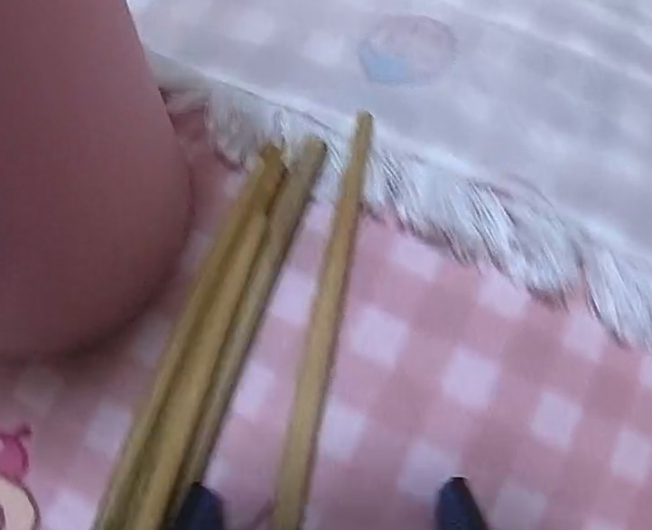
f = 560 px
Quick one: depth of the white fringed cloth located at <594, 157>?
[A] 5.7 cm
[B] 9.2 cm
[C] 15.0 cm
[D] 24.3 cm
Answer: C
From the white fringed cloth located at <594, 157>, how far is the point at <497, 116>?
[A] 12.5 cm
[B] 6.3 cm
[C] 3.1 cm
Answer: C
Does the camera see the point at <541, 336> at a greater distance than the point at <412, 3>?
[A] Yes
[B] No
Answer: B
Can you tell how far the point at <28, 152> is from the camera?
[A] 3.8 cm
[B] 7.6 cm
[C] 5.4 cm
[D] 2.7 cm
Answer: B
